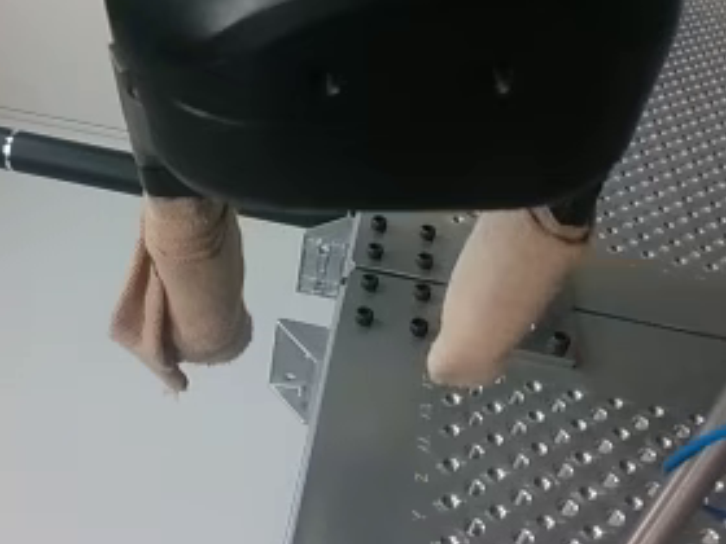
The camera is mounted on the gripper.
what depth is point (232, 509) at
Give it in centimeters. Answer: The camera is 114.4 centimeters from point (232, 509).
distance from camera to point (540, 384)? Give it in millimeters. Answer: That's 405 millimeters.
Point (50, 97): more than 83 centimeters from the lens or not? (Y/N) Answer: Y
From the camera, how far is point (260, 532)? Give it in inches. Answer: 44.2 inches.
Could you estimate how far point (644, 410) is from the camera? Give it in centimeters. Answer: That's 40.2 centimeters.
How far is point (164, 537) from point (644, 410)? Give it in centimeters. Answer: Estimated: 85.8 centimeters.
